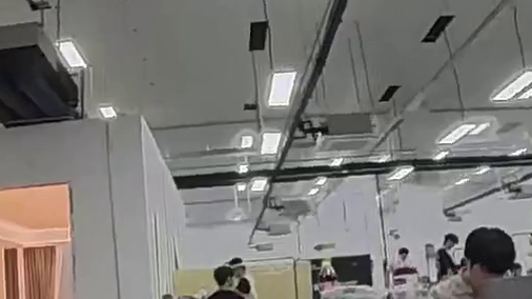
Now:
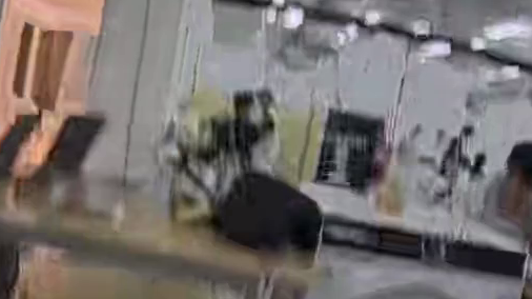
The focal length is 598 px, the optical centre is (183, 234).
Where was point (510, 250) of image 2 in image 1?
out of view
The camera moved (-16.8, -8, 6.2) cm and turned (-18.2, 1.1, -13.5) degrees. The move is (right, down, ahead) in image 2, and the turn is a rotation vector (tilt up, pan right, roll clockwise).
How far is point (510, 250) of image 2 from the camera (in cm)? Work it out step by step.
In image 1: out of view, so can't triangulate
Depth by eye ~ 140.0 cm
